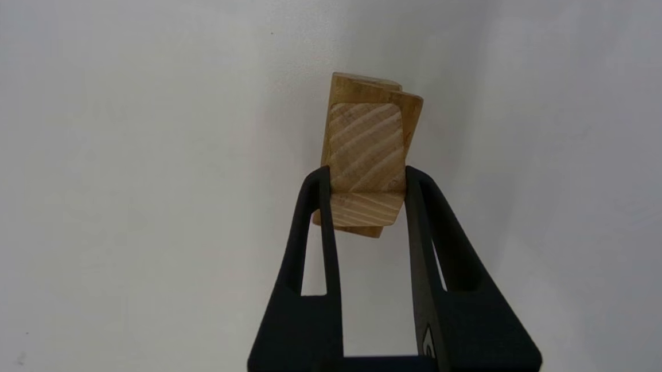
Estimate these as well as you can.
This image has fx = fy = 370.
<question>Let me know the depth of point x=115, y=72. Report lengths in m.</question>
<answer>It's about 0.18 m away.</answer>
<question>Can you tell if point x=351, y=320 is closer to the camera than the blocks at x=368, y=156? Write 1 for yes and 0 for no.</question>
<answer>0</answer>
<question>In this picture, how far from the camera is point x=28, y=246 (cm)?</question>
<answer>I'd say 22 cm.</answer>
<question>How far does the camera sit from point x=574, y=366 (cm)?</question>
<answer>22 cm.</answer>
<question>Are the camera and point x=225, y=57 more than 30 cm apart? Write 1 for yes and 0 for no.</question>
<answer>0</answer>
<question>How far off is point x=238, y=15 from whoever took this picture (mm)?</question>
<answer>168 mm from the camera.</answer>
